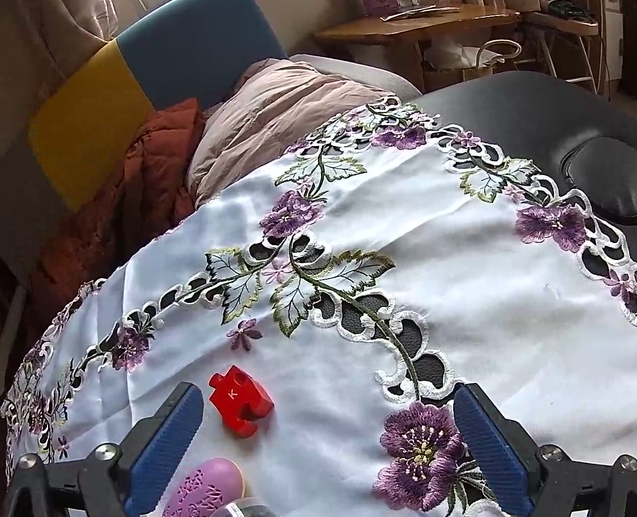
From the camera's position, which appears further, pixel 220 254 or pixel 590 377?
pixel 220 254

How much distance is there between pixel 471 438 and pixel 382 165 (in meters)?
0.265

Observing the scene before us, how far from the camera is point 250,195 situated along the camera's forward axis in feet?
1.130

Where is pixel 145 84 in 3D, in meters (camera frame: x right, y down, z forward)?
(-0.449, -0.469, 0.651)

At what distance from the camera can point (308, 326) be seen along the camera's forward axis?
0.216m

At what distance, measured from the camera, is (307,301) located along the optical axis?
0.749ft

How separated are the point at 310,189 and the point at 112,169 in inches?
28.01

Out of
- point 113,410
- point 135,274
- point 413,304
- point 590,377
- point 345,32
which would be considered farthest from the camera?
point 345,32

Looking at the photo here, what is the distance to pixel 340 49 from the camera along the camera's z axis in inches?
36.32

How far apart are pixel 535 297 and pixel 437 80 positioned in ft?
2.733

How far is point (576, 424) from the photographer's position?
10.9cm

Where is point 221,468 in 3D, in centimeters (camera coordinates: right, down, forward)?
(-5.8, 12.0, 14.8)

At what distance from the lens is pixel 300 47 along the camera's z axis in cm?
97.3

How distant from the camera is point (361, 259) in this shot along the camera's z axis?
235mm

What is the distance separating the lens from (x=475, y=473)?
11.8 cm

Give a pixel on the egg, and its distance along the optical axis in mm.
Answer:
(203, 498), 133 mm

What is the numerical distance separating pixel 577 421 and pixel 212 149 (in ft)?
1.934

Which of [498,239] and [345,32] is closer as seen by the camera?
[498,239]

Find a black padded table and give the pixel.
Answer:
(587, 113)
